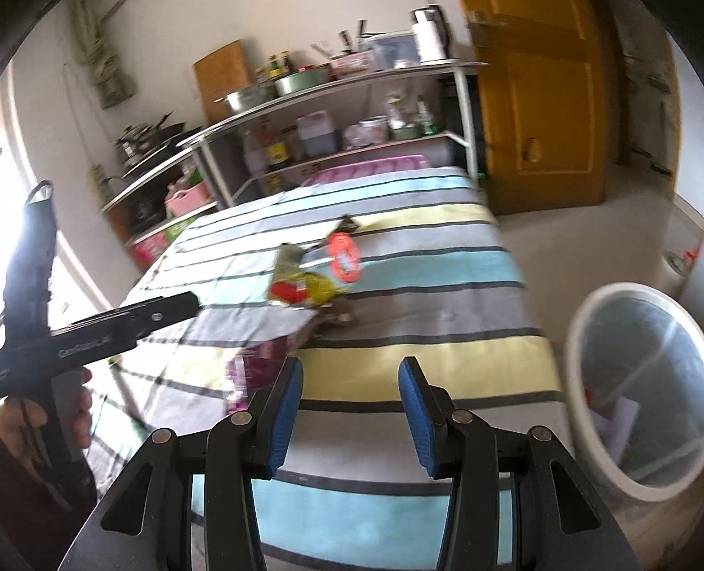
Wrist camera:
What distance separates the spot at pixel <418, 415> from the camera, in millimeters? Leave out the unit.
83

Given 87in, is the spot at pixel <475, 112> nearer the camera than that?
yep

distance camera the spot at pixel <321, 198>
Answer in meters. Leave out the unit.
0.439

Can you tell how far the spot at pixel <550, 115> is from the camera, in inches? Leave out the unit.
32.2

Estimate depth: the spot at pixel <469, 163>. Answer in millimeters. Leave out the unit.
956

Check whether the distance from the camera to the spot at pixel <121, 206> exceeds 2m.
nope

